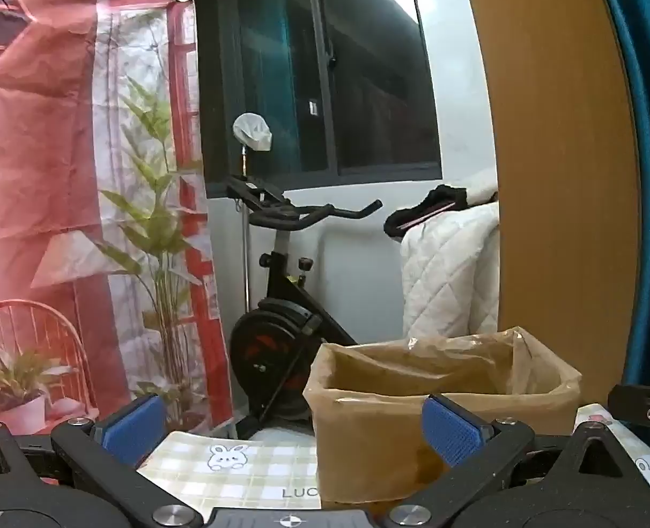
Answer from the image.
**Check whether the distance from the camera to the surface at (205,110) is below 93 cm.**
No.

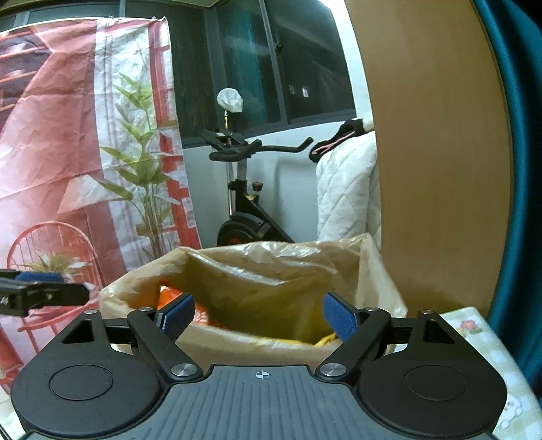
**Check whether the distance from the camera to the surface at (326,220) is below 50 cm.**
No.

